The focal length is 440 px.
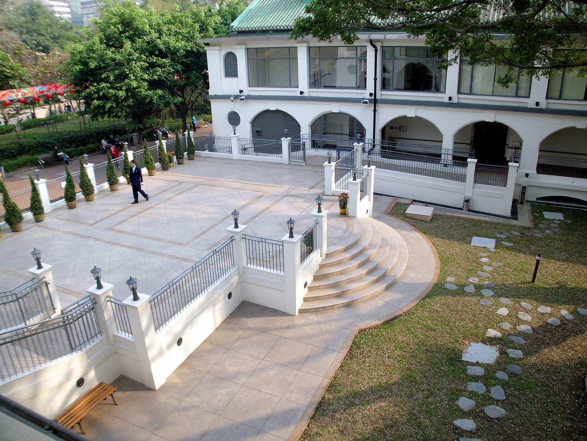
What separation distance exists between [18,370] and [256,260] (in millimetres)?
5926

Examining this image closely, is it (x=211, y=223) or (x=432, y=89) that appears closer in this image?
(x=211, y=223)

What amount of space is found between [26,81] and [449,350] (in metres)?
33.9

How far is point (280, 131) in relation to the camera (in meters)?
25.8

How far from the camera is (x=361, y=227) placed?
14055 mm

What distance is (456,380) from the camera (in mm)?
9156

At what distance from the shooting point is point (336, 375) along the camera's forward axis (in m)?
9.42

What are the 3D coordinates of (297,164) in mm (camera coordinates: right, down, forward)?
(206, -2712, 21266)

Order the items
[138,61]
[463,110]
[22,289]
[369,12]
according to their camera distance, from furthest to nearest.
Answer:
[138,61] → [463,110] → [369,12] → [22,289]

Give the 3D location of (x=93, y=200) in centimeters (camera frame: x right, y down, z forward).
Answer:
(-798, -78, 1741)

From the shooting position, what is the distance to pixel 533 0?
1189 cm

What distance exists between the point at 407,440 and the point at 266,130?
68.7ft

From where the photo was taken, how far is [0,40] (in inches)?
1665

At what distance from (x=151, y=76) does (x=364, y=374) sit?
72.7 ft

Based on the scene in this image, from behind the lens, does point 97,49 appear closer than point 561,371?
No

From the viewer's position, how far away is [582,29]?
434 inches

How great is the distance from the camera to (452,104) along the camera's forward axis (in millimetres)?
21141

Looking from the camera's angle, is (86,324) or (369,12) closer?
(86,324)

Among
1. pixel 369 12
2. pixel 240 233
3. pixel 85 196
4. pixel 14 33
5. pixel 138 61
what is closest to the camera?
pixel 240 233

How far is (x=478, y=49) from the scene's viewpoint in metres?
14.5

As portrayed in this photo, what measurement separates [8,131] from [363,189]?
108 feet

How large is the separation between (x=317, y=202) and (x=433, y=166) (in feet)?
34.8

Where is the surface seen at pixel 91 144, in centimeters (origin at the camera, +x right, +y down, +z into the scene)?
(-1418, -534, 3059)
